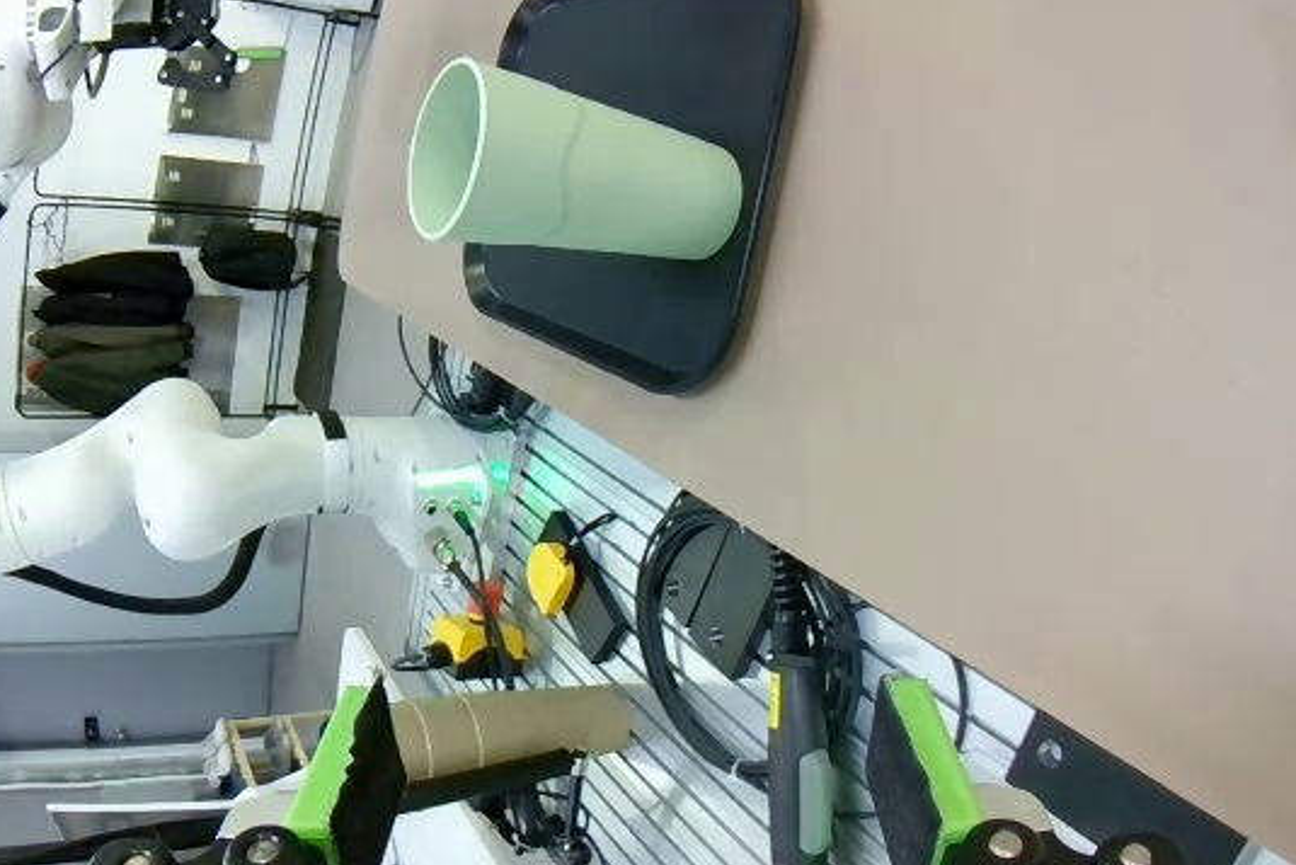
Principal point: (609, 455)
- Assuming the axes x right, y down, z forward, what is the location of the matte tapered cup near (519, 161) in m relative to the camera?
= (-0.039, -0.131, 0.366)
